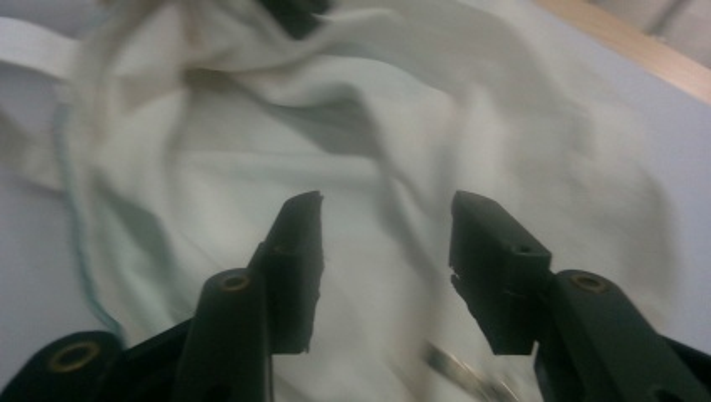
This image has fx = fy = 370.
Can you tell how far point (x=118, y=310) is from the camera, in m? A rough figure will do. 0.18 m.
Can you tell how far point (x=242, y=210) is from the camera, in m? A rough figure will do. 0.21 m.
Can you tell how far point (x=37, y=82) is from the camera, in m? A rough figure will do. 0.24 m.
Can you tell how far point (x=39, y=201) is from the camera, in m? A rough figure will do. 0.21 m.
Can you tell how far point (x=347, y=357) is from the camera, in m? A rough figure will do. 0.17 m.
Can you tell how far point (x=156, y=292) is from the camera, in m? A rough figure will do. 0.18 m.
